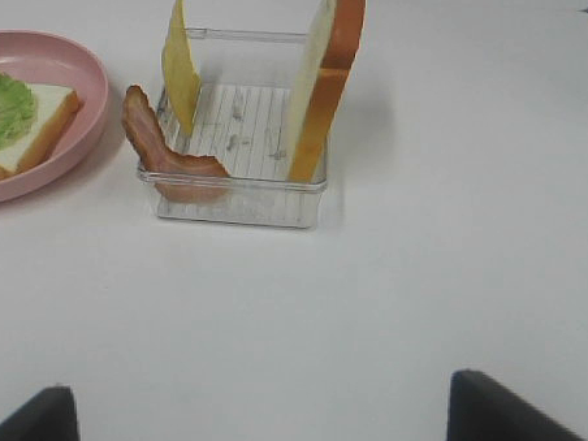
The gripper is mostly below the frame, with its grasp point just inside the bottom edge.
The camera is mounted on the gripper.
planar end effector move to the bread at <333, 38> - right 5.7 cm, then up 5.3 cm
